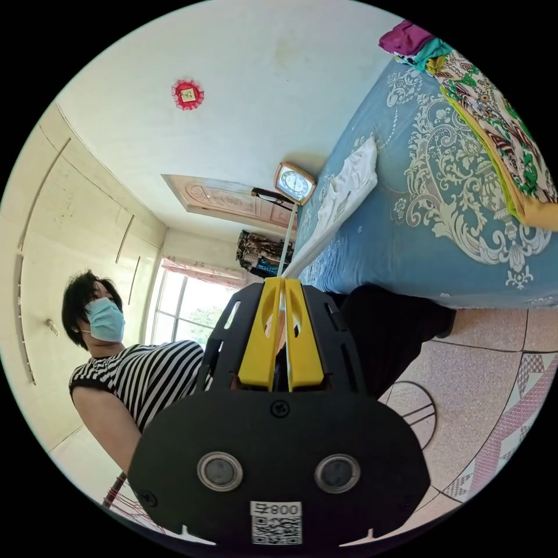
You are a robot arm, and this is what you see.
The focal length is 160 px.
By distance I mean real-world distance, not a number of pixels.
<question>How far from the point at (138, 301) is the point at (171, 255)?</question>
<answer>4.7 feet</answer>
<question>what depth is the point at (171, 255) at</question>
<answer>11.7 feet</answer>
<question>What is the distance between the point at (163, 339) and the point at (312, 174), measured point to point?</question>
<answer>16.2 feet</answer>
